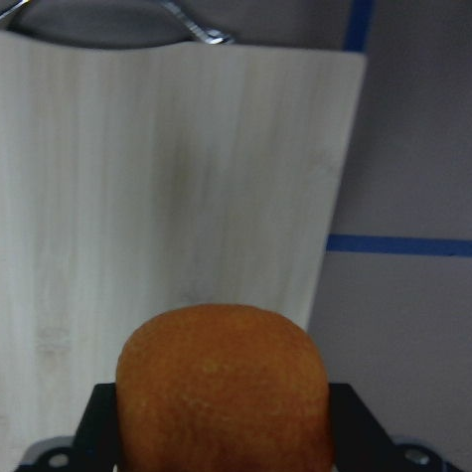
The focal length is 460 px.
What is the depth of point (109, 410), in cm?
13.6
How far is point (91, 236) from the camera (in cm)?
25.1
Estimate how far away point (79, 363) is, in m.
0.282
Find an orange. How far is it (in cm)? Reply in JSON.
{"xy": [224, 387], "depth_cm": 12.6}
